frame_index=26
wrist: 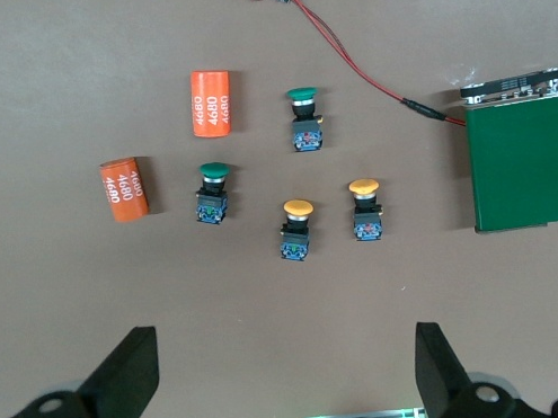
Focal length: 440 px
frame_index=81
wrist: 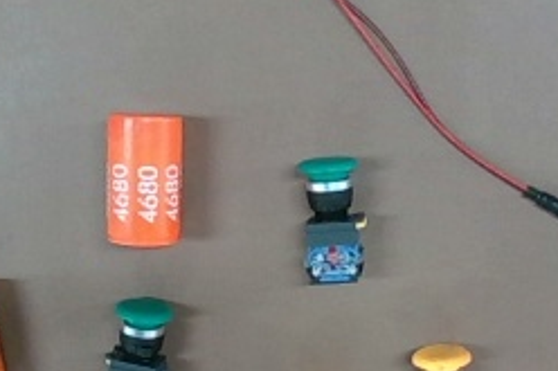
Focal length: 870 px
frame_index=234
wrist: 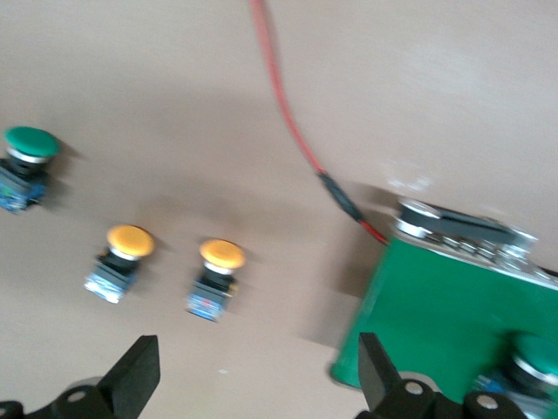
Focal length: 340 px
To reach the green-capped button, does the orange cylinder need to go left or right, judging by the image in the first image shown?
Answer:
Right
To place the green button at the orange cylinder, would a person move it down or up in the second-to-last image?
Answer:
Up
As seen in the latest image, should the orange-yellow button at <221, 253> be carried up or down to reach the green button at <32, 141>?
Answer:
Up
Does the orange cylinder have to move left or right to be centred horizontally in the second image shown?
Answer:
Right
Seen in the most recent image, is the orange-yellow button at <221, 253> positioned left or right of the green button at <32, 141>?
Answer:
Right
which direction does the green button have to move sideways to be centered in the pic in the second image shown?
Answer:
Right
